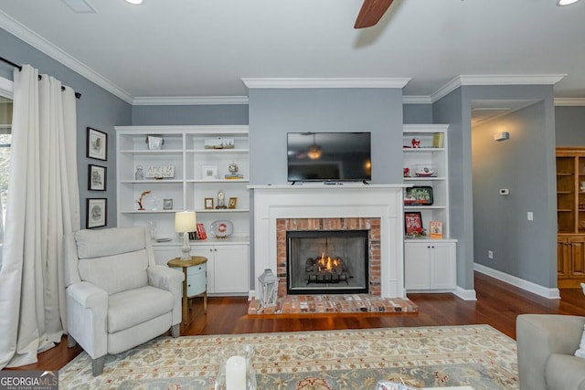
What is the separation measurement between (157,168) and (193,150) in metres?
0.63

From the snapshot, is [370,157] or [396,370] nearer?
[396,370]

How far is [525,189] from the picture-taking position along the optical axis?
4027mm

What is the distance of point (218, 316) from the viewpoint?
10.6ft

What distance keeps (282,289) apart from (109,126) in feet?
10.0

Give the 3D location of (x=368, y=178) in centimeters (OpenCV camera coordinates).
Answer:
(95, -20, 362)

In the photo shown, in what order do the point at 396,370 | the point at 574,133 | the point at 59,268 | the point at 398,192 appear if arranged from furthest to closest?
the point at 574,133 > the point at 398,192 > the point at 59,268 > the point at 396,370

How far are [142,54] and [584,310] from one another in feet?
18.3

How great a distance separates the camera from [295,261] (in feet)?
12.3

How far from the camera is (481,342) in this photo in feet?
8.43

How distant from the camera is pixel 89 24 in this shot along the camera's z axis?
7.99 feet

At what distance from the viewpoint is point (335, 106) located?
3711mm

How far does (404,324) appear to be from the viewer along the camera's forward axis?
9.75 feet

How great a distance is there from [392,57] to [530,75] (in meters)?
1.96

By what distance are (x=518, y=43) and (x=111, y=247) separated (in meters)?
4.36

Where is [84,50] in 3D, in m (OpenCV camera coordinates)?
(-2.05, -1.42, 2.88)

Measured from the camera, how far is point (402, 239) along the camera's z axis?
11.8ft

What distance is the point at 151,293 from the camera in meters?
2.58

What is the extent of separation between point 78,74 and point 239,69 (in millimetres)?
1757

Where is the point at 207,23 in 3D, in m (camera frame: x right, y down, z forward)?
(-0.71, -1.44, 2.44)

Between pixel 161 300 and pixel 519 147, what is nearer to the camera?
pixel 161 300

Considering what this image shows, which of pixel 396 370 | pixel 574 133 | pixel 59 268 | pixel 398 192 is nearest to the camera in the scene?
pixel 396 370

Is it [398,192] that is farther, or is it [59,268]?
[398,192]
